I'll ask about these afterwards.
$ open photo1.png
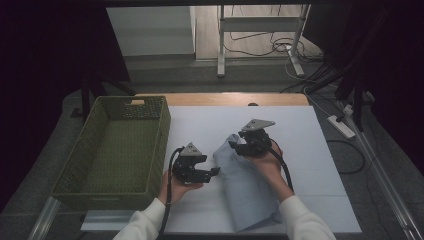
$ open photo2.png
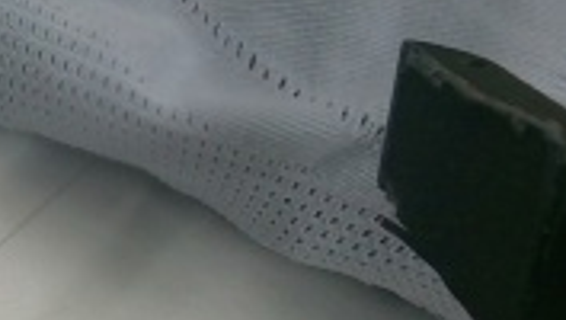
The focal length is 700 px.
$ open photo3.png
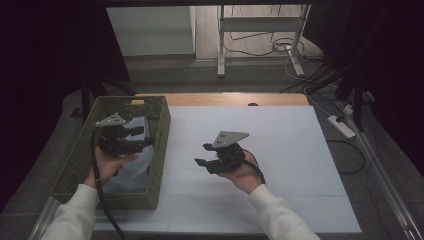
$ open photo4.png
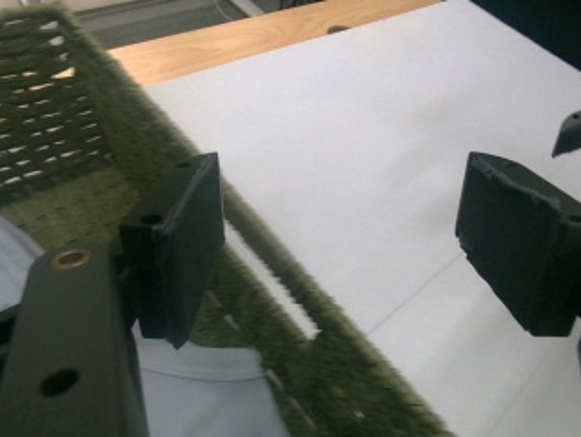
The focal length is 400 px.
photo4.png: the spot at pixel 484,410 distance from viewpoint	24.5 cm
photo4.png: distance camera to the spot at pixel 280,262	15.3 cm
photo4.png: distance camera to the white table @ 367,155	37.1 cm
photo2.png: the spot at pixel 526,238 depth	9.0 cm
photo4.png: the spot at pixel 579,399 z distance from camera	25.7 cm
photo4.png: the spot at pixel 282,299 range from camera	27.2 cm
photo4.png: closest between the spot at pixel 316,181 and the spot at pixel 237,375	the spot at pixel 237,375
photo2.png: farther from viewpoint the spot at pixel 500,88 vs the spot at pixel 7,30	the spot at pixel 7,30
